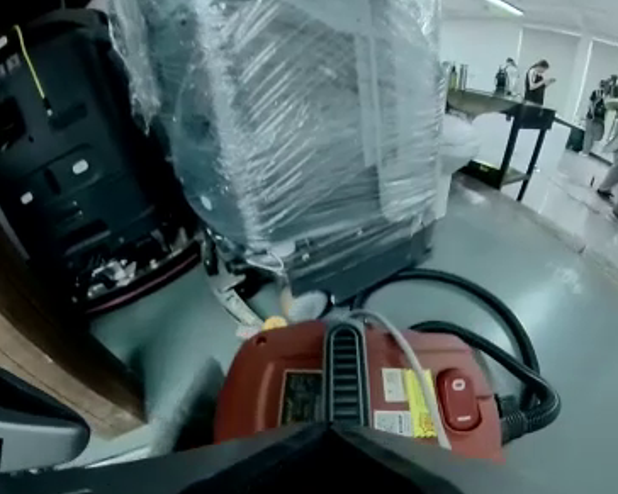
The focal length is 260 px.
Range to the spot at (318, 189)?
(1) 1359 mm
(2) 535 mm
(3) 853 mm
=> 2
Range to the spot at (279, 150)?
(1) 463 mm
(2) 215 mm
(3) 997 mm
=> 1
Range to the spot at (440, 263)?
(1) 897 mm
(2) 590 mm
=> 1
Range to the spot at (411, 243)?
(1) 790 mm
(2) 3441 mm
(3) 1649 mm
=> 1
